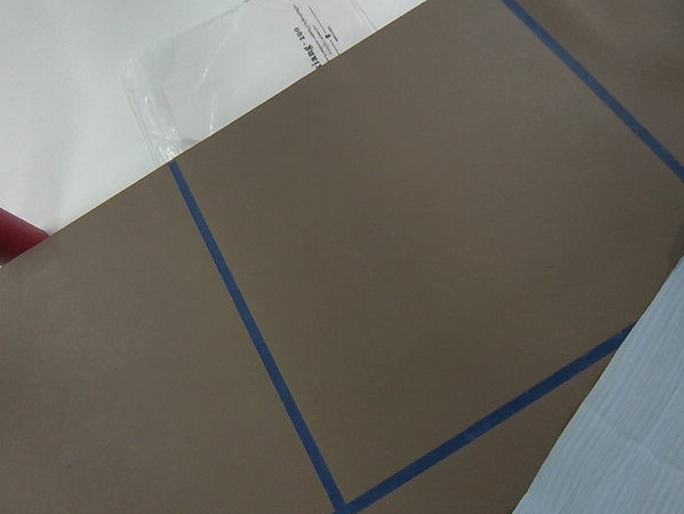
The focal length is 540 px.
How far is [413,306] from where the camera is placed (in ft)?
1.58

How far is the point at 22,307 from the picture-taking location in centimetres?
57.4

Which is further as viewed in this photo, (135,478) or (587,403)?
(135,478)

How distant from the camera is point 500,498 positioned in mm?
413

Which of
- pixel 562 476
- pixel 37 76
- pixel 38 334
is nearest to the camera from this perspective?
pixel 562 476

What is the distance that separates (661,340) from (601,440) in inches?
3.72

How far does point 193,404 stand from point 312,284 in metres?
0.15

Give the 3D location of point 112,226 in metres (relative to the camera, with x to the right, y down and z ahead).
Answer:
(-0.249, -0.033, 0.585)

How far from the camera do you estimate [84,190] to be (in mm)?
738

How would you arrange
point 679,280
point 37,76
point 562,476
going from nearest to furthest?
1. point 562,476
2. point 679,280
3. point 37,76

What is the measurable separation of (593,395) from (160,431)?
1.230 feet

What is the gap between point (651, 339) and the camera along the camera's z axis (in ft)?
1.40

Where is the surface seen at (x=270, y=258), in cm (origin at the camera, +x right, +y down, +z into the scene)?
(-7.0, 0.1, 53.0)

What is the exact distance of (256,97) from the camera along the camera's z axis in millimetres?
725

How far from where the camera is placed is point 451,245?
1.616 feet

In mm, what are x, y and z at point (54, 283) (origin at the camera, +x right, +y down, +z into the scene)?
(-306, 28, 576)

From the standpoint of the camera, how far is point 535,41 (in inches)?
21.53

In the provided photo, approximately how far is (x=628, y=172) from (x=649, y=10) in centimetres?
18.5

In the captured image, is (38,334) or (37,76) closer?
(38,334)

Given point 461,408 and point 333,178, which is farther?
point 333,178

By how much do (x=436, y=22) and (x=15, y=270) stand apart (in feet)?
1.75

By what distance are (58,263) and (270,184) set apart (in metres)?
0.25

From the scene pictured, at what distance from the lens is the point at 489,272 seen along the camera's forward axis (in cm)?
47.6
